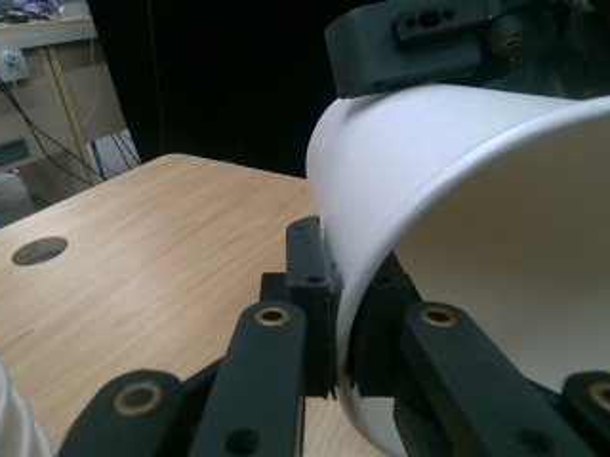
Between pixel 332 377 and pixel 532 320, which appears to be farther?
pixel 532 320

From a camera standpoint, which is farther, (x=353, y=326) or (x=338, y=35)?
(x=338, y=35)

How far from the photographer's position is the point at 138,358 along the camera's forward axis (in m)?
0.267

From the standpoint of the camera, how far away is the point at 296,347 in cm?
6.5

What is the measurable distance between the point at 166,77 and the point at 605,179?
1.367 meters

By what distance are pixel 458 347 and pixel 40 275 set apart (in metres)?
0.384

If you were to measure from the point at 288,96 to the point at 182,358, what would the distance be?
38.97 inches

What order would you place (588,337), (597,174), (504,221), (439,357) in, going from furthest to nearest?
(504,221), (588,337), (597,174), (439,357)

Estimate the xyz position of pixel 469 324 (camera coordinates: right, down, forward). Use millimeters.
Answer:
(28, 16, 71)

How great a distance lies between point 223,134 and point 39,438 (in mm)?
1335

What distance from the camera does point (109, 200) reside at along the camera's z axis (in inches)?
18.56

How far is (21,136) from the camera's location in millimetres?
1324

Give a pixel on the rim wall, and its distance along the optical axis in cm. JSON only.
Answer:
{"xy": [340, 315], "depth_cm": 8.1}

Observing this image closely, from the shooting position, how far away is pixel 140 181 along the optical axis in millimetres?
513

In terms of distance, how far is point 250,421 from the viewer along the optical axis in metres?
0.051

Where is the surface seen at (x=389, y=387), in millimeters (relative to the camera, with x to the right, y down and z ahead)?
(17, 32, 83)

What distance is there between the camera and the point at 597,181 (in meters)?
0.110

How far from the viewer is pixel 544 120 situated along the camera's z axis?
69mm
